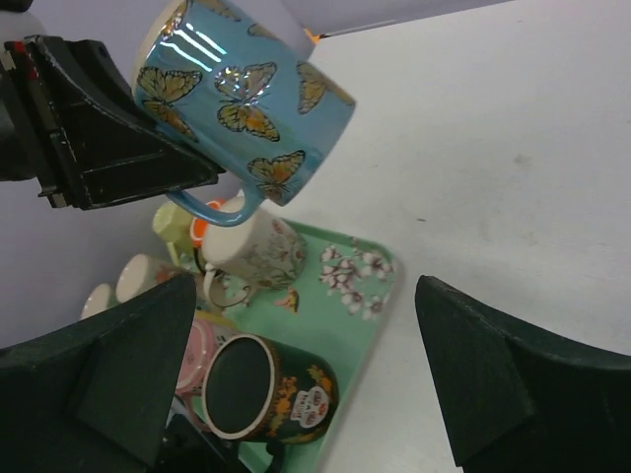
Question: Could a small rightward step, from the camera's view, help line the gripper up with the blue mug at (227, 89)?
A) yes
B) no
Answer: B

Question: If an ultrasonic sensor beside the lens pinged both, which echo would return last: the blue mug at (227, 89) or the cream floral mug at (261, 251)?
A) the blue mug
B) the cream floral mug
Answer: B

